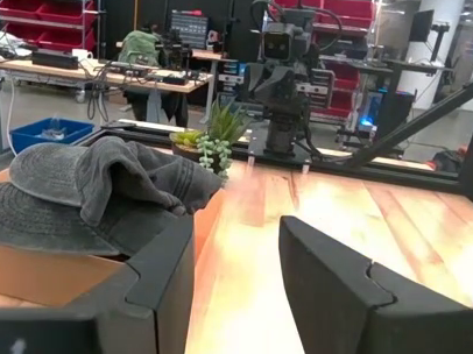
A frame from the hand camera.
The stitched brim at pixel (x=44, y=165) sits 10.5 inches from the gripper's fingertips.
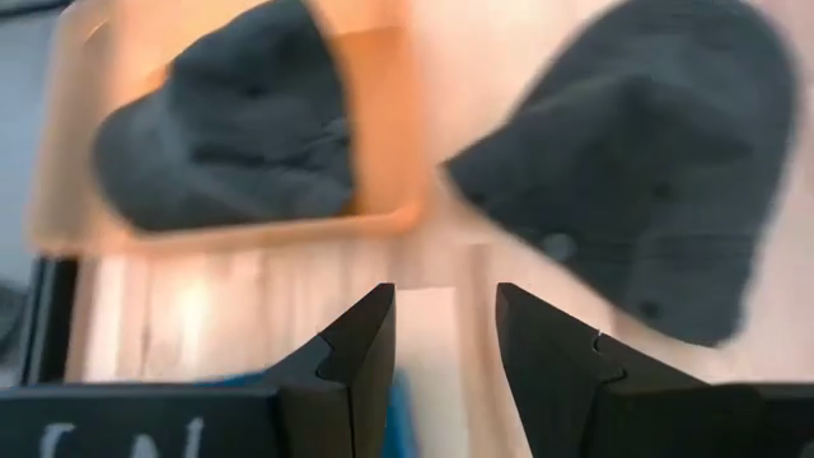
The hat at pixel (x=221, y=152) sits 8.3 inches from the gripper's fingertips.
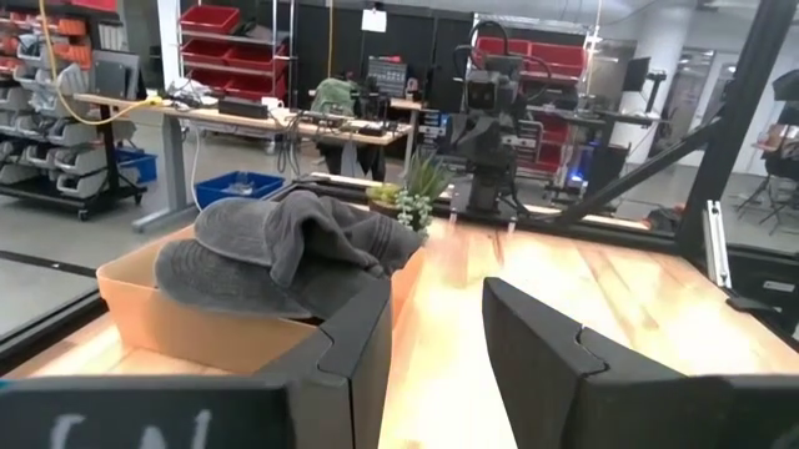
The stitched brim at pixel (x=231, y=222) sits 10.1 inches from the gripper's fingertips.
